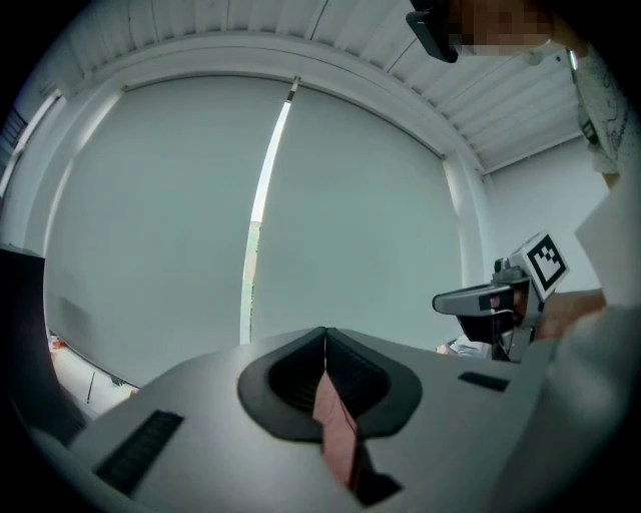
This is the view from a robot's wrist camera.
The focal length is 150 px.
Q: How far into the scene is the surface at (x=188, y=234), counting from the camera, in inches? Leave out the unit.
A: 20.9
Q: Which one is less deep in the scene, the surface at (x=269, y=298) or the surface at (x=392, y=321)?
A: surface at (x=269, y=298)
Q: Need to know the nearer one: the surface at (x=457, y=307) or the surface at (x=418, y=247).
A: surface at (x=457, y=307)
